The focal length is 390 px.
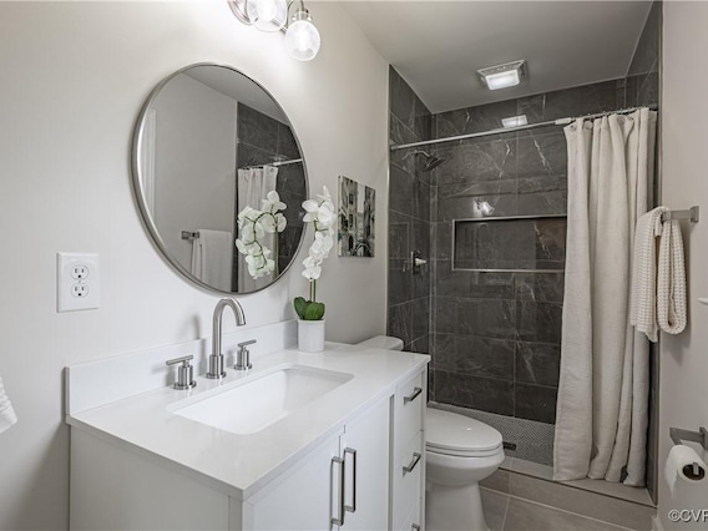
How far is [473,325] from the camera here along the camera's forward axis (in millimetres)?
3051

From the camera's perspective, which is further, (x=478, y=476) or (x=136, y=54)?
(x=478, y=476)

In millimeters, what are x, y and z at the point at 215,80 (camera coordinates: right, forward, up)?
(-438, 1220, 583)

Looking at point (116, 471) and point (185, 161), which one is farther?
point (185, 161)

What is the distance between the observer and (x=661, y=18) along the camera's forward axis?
1830 millimetres

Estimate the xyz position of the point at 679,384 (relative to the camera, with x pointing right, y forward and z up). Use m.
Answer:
(1.25, 1.51, -0.46)

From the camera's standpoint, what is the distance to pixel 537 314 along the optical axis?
2830mm

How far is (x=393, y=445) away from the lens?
1.16 metres

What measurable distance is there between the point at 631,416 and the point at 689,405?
69 centimetres

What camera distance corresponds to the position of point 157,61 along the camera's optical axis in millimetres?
1049

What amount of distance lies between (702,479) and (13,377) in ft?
5.50

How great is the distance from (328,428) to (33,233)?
28.9 inches

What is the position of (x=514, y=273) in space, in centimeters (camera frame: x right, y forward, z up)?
(119, 292, -6)

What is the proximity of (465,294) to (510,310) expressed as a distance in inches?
13.6

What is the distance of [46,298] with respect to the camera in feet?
2.70

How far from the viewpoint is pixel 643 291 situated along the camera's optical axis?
1571 millimetres

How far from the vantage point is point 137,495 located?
0.73 metres

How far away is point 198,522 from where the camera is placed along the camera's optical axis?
641 millimetres

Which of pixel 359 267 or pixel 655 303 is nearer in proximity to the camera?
pixel 655 303

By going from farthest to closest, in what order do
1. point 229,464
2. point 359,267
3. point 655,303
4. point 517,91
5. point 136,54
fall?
point 517,91
point 359,267
point 655,303
point 136,54
point 229,464

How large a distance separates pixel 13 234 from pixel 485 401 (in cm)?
301

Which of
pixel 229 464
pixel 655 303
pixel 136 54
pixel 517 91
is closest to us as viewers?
pixel 229 464

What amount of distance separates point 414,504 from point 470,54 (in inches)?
94.5
